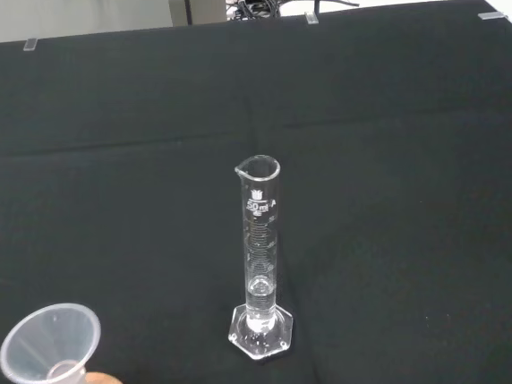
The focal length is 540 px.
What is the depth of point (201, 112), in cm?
78.2
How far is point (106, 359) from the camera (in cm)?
49.2
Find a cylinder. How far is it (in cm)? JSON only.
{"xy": [260, 263], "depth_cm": 43.7}
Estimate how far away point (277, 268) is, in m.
0.56
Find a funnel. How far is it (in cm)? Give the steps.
Location: (51, 345)
Endpoints: (2, 345), (97, 345)
Apparent size = 97 - 2 = 95 px
Real size ~ 6.2 cm
Depth = focal length * real size / apparent size = 540 * 6.2 / 95 = 35.2 cm
